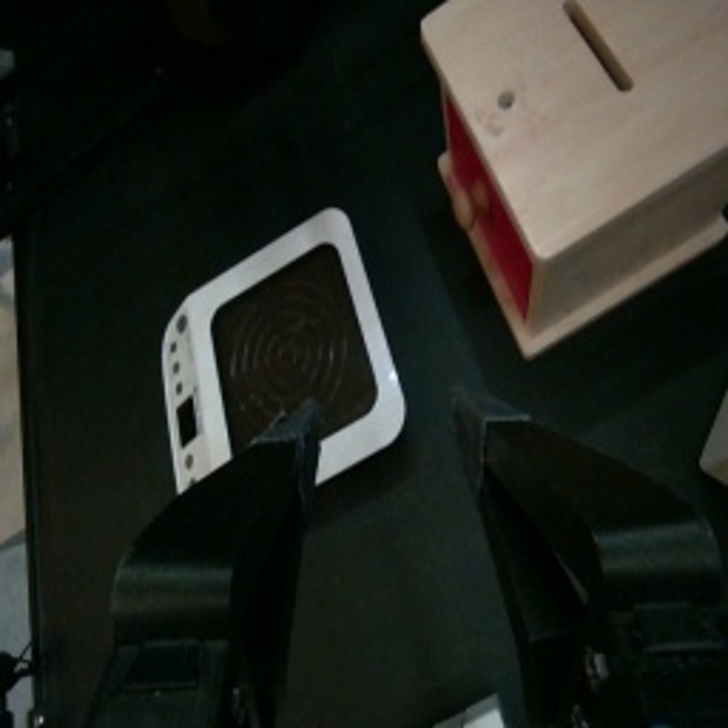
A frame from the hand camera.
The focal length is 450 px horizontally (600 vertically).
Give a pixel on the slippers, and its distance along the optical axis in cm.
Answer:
This photo doesn't show any slippers.
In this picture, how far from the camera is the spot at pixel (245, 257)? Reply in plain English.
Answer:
Maybe 39.3 cm.
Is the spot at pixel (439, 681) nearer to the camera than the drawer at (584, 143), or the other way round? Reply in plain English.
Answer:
That's the drawer at (584, 143).
